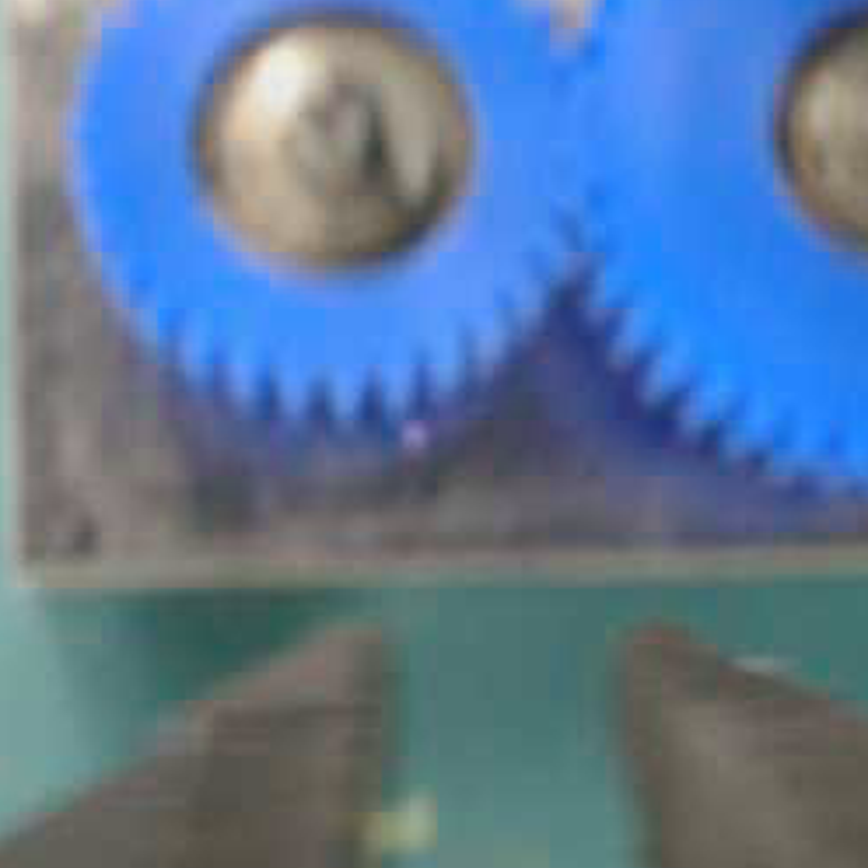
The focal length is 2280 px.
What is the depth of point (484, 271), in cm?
27.5
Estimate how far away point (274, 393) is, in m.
0.279
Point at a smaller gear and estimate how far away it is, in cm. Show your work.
Position in the image: (323, 117)
Opposite edges: (75, 159), (558, 159)
Apparent size = 558 − 75 = 483 px
True size ≈ 5.8 cm
Distance from the camera = focal length × true size ÷ apparent size = 2280 × 5.8 ÷ 483 = 27.4 cm
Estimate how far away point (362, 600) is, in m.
0.337
